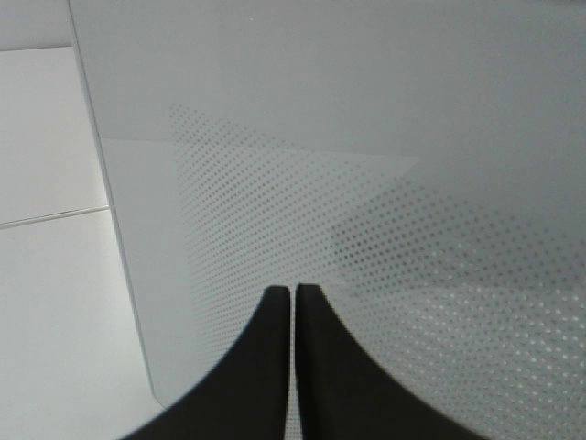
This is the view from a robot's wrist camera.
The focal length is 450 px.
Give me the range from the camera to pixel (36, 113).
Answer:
60.3cm.
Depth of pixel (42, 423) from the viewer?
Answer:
26.2cm.
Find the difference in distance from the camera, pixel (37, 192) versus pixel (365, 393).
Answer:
38.3cm.
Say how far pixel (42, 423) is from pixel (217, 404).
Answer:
25.5cm.
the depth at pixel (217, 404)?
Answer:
6.7cm.
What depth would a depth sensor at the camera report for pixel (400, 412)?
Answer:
6.5cm.
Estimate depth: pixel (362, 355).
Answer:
8.3cm.
